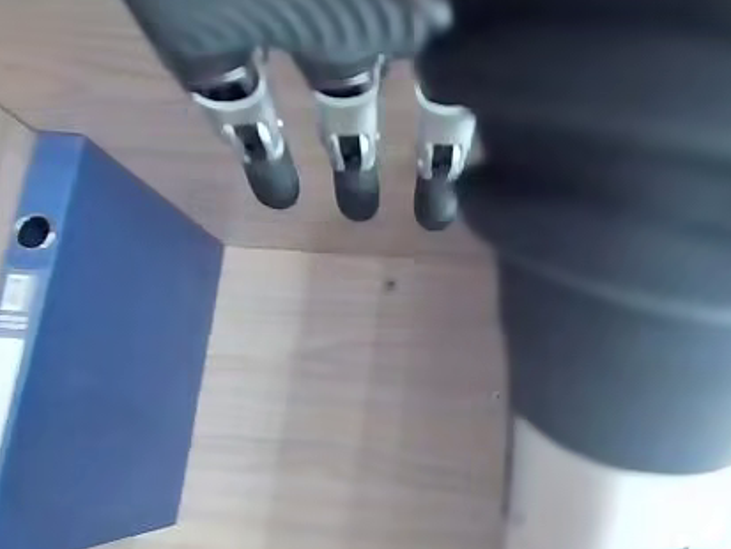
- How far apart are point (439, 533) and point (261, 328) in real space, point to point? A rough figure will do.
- 26 centimetres
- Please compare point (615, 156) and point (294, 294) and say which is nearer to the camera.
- Point (615, 156)
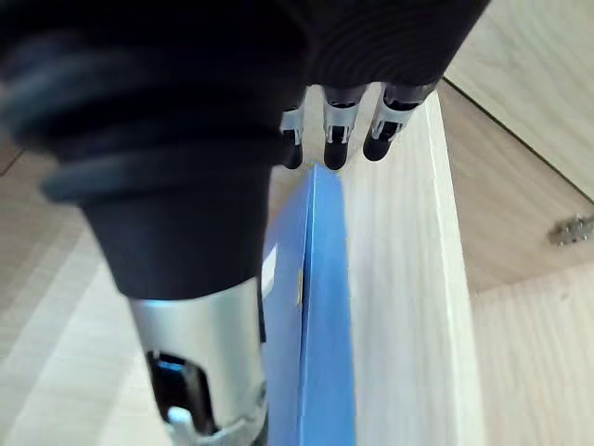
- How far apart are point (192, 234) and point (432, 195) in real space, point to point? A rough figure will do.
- 20 centimetres
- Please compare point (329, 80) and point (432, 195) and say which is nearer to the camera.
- Point (329, 80)
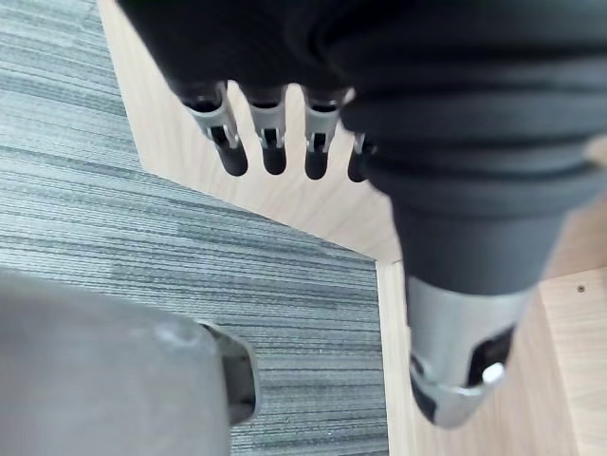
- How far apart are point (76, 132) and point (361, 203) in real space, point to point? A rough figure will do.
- 46 centimetres
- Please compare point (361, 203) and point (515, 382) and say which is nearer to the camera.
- Point (361, 203)
